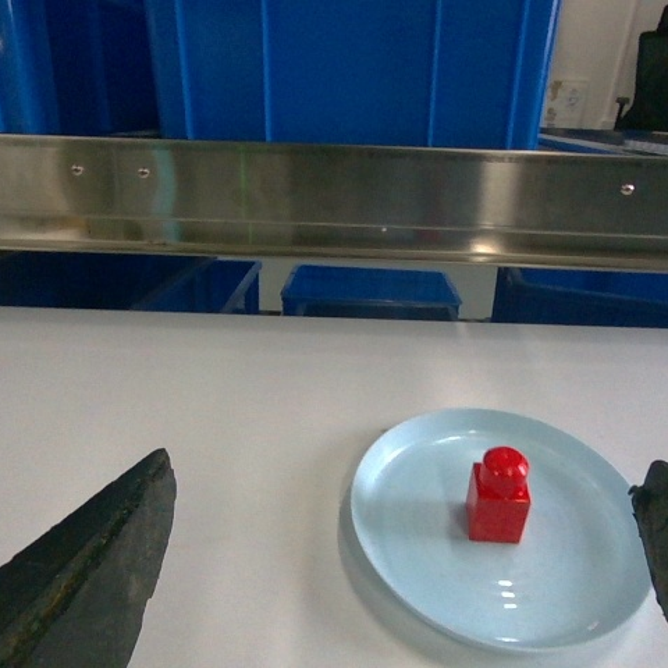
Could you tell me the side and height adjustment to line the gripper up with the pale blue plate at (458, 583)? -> The move is 1.9 inches right and 7.9 inches down.
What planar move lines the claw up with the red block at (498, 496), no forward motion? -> The move is 2.8 inches right and 6.5 inches down.
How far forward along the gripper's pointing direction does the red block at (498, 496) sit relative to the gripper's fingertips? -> Approximately 6.3 inches.
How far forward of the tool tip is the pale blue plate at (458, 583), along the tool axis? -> Roughly 5.0 inches ahead of the tips.
